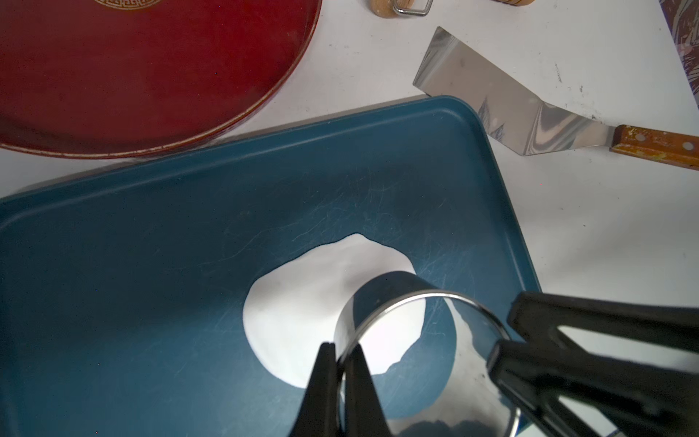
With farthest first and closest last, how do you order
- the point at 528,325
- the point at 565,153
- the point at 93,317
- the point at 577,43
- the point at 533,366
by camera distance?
the point at 577,43, the point at 565,153, the point at 93,317, the point at 528,325, the point at 533,366

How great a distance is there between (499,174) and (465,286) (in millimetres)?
104

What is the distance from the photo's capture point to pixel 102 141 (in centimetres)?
16.8

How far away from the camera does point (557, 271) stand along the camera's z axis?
0.24 meters

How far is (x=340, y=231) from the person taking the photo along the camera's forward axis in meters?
0.20

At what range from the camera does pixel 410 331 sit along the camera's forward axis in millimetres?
193

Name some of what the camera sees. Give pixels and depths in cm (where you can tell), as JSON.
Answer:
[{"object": "dough", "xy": [299, 310], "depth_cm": 17.9}, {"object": "metal spatula", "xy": [510, 102], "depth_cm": 25.6}, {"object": "metal ring cutter", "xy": [381, 297]}, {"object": "blue tray", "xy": [151, 246], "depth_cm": 16.7}]

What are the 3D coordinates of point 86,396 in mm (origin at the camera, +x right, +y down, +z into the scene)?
(-158, 105, 150)

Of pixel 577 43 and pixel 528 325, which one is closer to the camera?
pixel 528 325

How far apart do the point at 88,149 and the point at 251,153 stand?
10.1 cm

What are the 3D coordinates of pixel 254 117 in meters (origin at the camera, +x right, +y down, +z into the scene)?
(-0.073, -0.072, 0.198)

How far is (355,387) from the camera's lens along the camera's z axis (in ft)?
0.23

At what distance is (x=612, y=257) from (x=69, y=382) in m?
0.47

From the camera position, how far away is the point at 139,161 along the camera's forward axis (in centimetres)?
17.6

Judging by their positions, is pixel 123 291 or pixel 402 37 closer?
pixel 123 291

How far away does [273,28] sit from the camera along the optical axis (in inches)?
8.11

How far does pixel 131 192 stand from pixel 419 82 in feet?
0.82

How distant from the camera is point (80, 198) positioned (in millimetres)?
162
